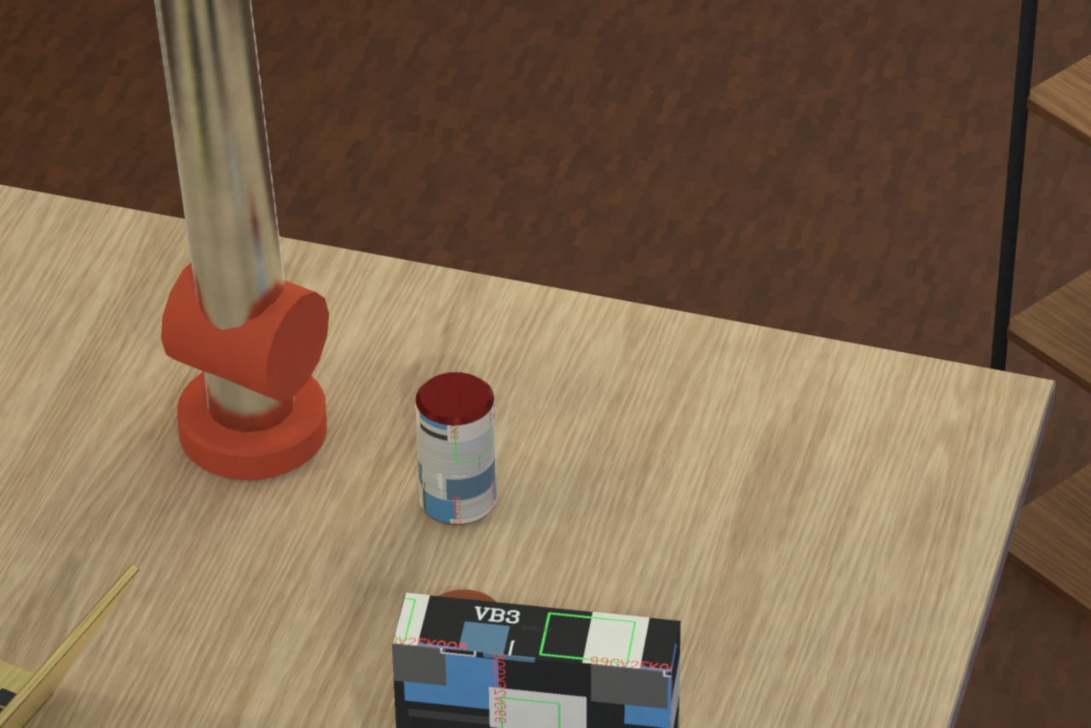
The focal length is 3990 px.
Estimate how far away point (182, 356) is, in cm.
339.1
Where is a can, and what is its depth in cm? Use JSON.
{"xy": [456, 447], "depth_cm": 332.5}
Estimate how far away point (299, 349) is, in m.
3.38
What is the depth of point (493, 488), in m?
3.38
